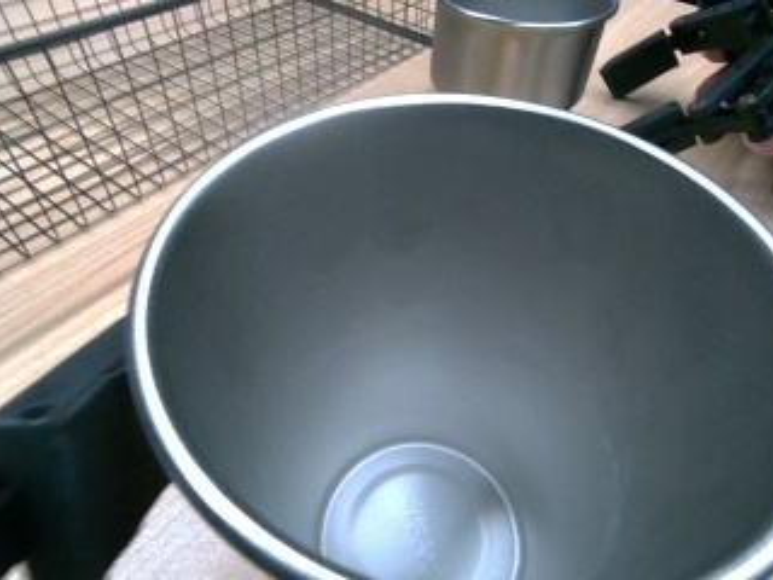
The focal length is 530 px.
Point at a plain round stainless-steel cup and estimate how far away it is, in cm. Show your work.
Location: (513, 44)
Endpoints: (433, 54), (595, 54)
Size in the image = 595 − 433 = 162 px
Actual size ≈ 6.7 cm
Distance = focal length × actual size / size in the image = 530 × 6.7 / 162 = 21.9 cm
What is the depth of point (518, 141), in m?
0.095
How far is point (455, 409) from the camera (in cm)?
13.7
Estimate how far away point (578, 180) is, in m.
0.094
